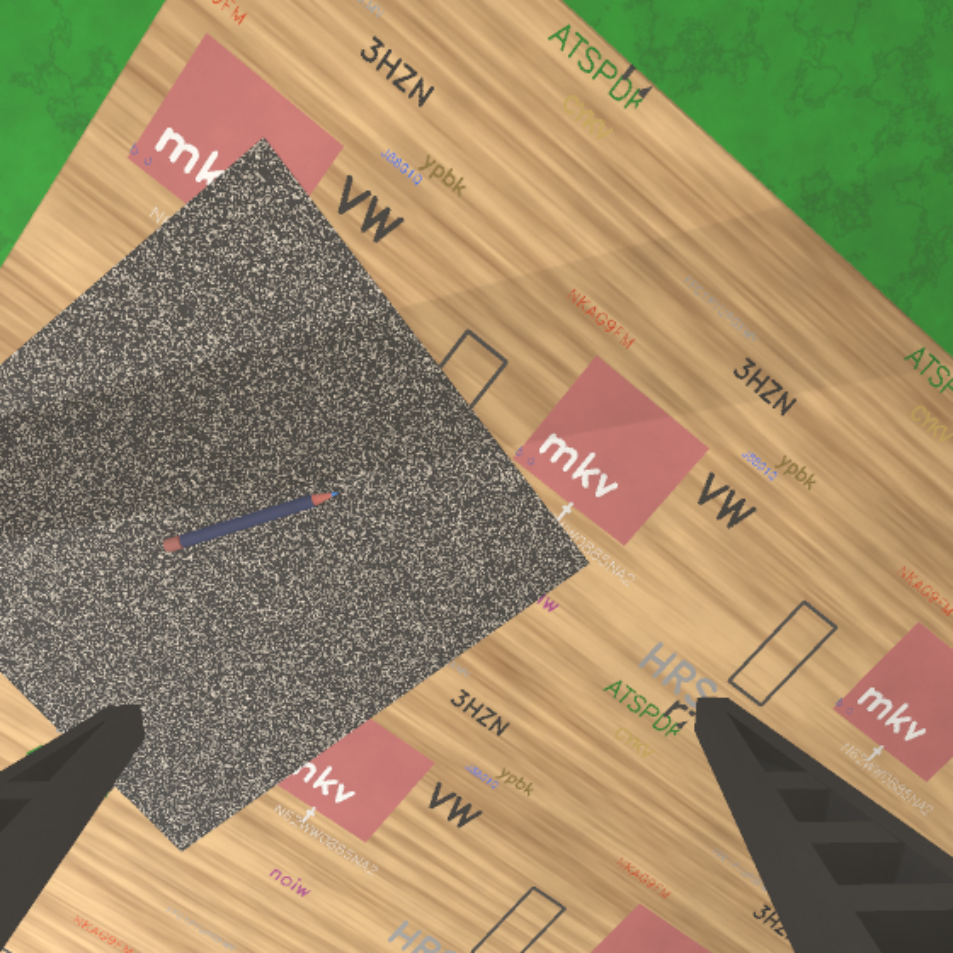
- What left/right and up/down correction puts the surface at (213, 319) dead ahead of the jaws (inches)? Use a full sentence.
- To point right at the surface at (213, 319), I need to shift 5.5 in to the left and 1.8 in up.
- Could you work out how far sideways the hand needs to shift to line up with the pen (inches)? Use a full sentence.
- To be in line with the pen, the fingertips should slide 5.0 in to the left.
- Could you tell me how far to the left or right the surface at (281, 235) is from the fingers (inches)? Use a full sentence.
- The left/right gap between the gripper fingers and the surface at (281, 235) measures 3.9 in to the left.
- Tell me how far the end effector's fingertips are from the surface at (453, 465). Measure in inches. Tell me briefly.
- The surface at (453, 465) lies roughly 11.9 in from the fingertips.
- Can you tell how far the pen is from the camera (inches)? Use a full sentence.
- The estimated depth of the pen from the camera is 15.9 in.
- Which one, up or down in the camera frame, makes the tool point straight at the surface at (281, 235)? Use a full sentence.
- To face the surface at (281, 235) head-on, the arm should shift in its camera frame up.
